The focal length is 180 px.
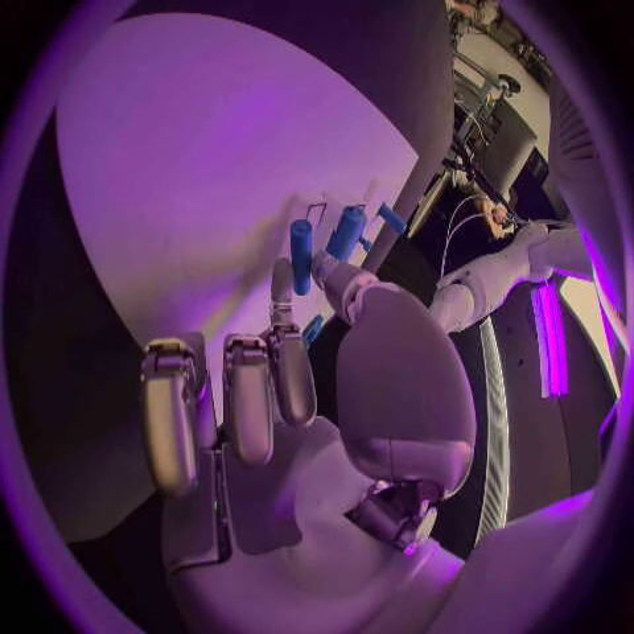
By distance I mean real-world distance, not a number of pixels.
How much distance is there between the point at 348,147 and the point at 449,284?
365 millimetres

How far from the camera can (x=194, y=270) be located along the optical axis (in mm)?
82

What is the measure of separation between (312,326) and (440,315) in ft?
0.880

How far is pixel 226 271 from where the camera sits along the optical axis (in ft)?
0.335

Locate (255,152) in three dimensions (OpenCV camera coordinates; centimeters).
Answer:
(-2.8, -6.3, 6.9)

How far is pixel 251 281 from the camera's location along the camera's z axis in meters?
0.129

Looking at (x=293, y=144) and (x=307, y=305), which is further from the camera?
(x=307, y=305)

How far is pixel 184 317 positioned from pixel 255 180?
0.077m

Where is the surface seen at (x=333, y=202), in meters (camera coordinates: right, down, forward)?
(0.015, -0.067, 0.120)

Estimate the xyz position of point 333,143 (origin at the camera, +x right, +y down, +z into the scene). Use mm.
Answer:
(14, -95, 99)

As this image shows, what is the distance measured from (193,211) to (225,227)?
0.021 m

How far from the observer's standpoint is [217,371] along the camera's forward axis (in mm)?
163

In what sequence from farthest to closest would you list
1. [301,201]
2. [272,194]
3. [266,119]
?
[301,201] > [272,194] > [266,119]

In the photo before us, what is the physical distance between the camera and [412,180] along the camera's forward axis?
0.300 m

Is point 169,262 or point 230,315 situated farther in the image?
point 230,315

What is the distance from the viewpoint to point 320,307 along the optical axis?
1.077ft

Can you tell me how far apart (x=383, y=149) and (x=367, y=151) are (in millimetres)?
34

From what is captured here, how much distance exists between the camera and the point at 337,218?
13.5cm

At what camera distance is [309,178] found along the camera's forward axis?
0.107 meters

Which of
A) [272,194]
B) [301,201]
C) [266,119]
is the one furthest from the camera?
[301,201]

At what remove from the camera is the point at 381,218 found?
0.270m

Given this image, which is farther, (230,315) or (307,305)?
(307,305)

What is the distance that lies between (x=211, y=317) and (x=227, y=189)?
73 millimetres
